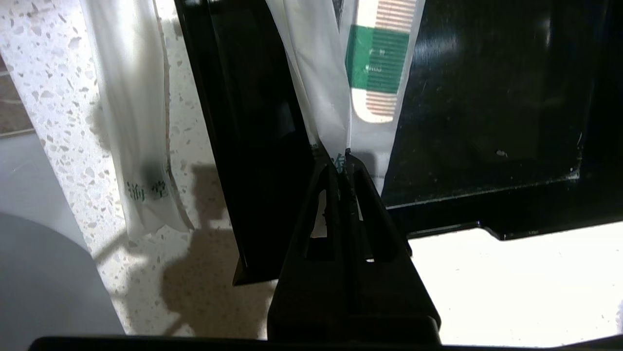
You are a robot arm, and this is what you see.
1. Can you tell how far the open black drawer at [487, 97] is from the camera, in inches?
6.6 inches
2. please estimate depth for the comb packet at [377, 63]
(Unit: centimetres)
15.4 centimetres
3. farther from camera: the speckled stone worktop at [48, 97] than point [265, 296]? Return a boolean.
False
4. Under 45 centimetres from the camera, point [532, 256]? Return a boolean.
True
